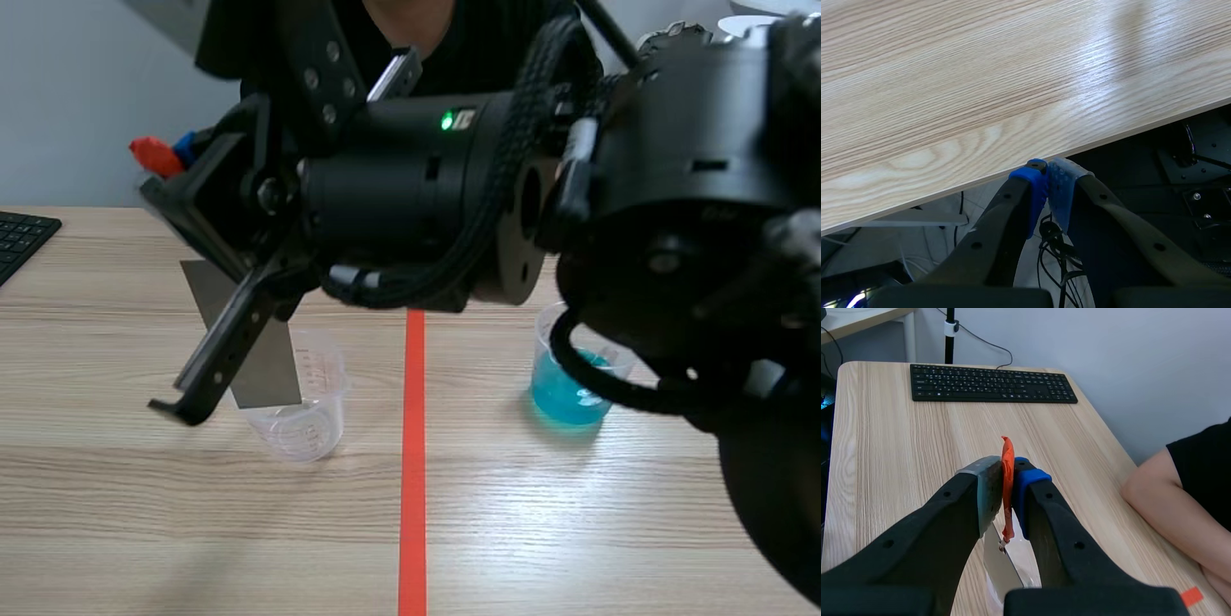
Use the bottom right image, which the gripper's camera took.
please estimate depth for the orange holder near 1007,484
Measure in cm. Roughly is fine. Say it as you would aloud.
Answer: twelve centimetres
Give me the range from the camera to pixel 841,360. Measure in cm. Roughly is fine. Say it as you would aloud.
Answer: eighty-seven centimetres
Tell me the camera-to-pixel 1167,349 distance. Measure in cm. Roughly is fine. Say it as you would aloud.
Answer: sixty-five centimetres
